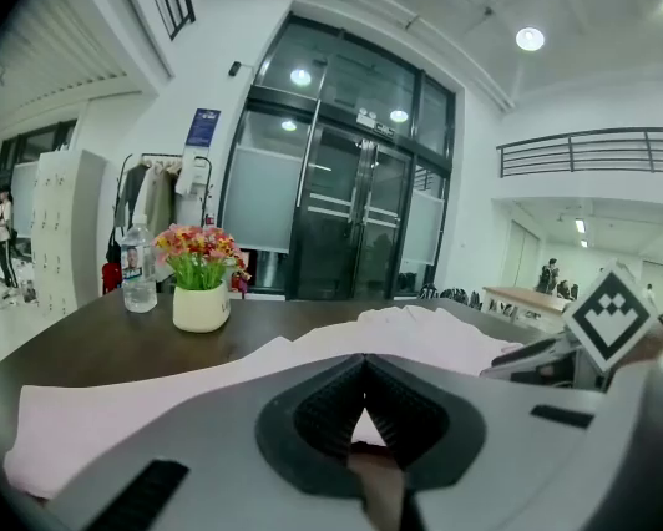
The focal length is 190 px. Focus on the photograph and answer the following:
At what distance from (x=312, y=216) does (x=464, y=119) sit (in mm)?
3395

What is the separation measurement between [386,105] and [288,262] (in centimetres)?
289.5

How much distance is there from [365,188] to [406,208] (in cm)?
75.6

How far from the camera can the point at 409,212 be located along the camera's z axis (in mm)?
2754

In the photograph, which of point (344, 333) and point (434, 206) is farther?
point (434, 206)

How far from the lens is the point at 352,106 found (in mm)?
2252

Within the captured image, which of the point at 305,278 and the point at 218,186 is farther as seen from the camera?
the point at 305,278

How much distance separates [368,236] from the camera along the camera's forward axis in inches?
105.20

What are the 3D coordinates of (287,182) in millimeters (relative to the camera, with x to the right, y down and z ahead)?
(-578, -1041, 2269)

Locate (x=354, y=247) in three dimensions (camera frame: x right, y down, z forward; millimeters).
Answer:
(324, -257, 2647)

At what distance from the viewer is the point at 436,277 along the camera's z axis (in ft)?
10.122

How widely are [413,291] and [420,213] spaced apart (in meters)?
1.409

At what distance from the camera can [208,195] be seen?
5.281 ft

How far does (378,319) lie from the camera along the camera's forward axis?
448 mm

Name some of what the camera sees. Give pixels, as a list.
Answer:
- sleeve (146, 406)

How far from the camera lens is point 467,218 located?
9.217 feet

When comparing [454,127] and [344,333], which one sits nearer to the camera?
[344,333]

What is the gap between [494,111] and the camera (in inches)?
99.25
